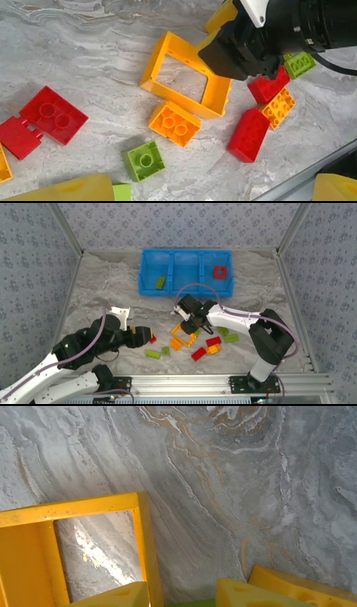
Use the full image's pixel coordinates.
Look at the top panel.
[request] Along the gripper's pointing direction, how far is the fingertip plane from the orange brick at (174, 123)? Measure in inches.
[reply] 7.8in
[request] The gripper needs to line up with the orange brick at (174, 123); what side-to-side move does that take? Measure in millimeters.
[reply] 40mm to the left
